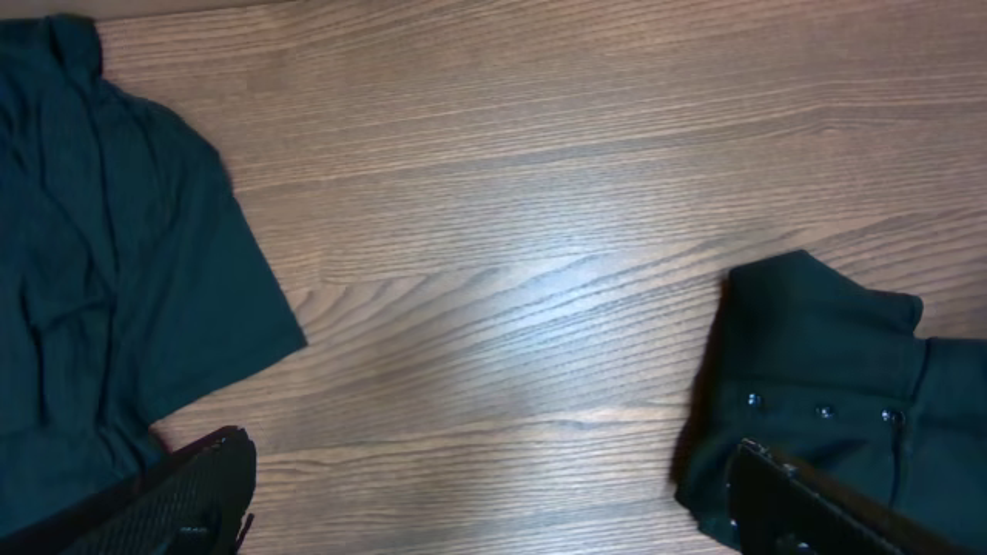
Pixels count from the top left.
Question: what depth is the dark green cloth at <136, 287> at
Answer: around 0.386 metres

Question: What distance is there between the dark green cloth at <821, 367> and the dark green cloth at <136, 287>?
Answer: around 0.507 metres

